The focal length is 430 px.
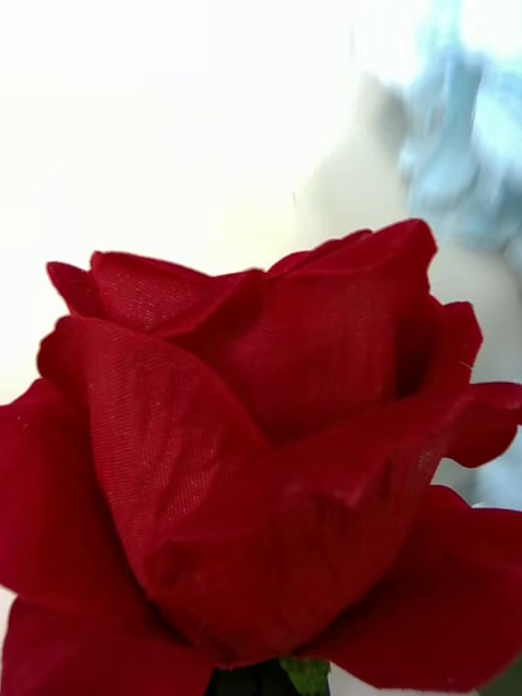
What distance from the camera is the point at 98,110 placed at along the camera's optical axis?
16.1cm

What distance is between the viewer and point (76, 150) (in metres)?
0.159

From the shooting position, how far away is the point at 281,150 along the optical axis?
0.165 metres

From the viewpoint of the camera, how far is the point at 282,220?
16.3cm

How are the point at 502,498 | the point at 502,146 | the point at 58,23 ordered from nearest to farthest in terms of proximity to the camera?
the point at 502,146 < the point at 502,498 < the point at 58,23

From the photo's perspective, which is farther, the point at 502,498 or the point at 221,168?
the point at 221,168

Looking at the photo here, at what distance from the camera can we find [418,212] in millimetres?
166

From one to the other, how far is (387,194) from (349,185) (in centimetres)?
1.6

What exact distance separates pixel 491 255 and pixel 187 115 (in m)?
0.131

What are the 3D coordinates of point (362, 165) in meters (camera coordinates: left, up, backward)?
(-0.041, 0.072, -0.168)

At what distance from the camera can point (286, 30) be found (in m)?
0.170

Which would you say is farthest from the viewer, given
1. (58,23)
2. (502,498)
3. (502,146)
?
(58,23)

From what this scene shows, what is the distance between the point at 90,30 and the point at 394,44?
121 mm

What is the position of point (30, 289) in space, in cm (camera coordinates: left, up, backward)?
(8.2, 2.1, -15.3)

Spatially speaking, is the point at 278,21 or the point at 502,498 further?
the point at 278,21

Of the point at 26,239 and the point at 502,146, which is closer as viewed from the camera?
the point at 502,146

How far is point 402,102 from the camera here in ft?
0.559

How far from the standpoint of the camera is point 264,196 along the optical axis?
0.163 meters

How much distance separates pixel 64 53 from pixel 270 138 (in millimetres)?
85

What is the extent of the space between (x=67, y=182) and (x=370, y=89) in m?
0.124

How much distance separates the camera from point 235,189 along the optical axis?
0.533 feet

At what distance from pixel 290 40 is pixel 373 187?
6.9 centimetres

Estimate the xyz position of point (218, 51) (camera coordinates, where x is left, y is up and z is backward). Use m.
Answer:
(0.016, 0.117, -0.167)
